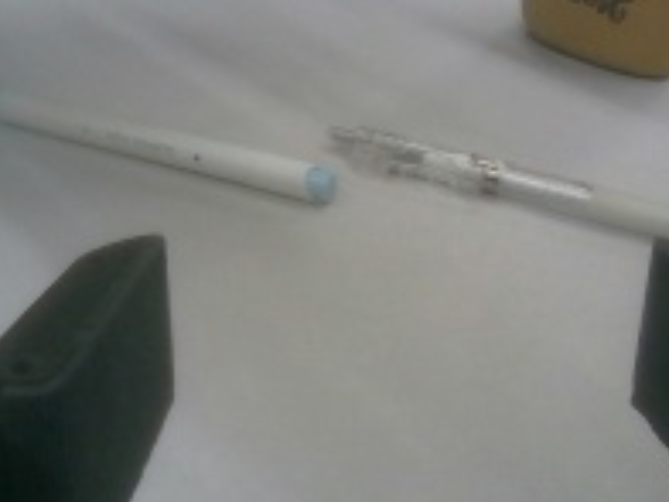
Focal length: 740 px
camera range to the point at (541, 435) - 19 cm
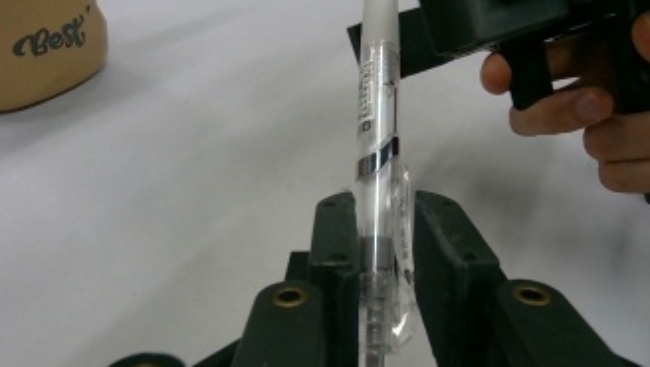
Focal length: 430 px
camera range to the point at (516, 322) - 6 cm
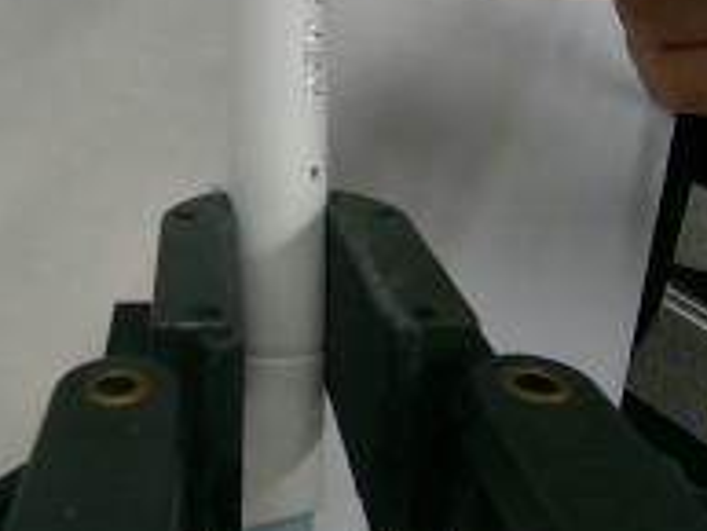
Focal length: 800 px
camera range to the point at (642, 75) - 18 cm
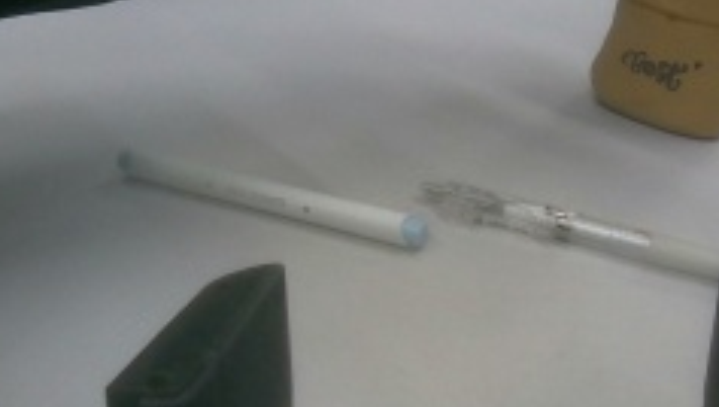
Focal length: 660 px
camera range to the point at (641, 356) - 21 cm
